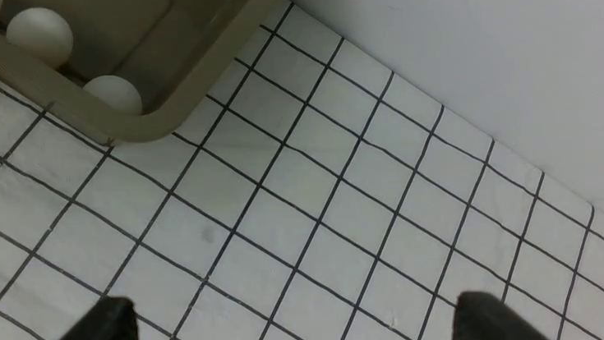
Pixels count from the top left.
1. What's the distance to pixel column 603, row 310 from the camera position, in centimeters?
58.5 cm.
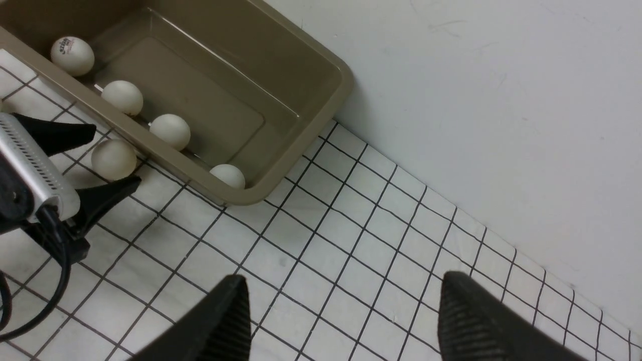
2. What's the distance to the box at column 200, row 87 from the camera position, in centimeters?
54.4 cm.
